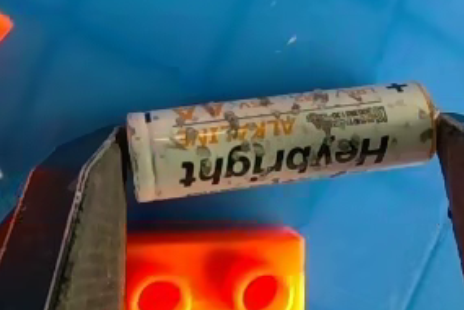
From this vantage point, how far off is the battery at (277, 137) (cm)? Estimated at 10.2 centimetres.
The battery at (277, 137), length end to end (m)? That's around 0.050 metres.
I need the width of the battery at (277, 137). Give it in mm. Around 14 millimetres, I'd say.
